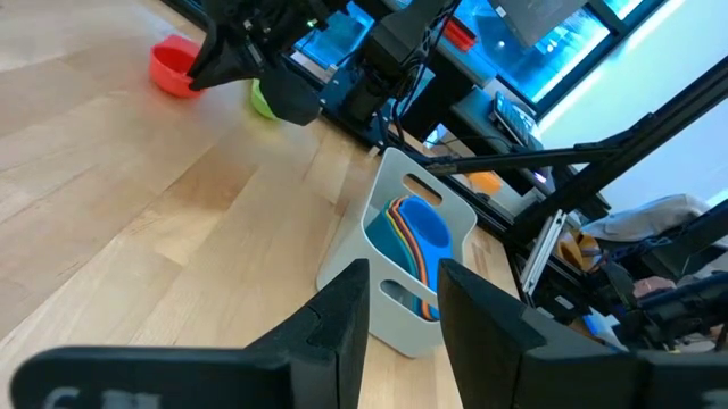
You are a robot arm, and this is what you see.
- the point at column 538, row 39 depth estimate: 1.16 meters.
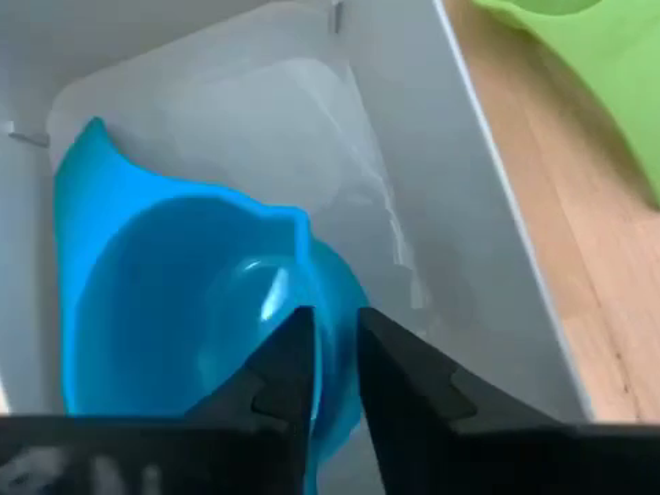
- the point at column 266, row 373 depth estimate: 0.07 meters.
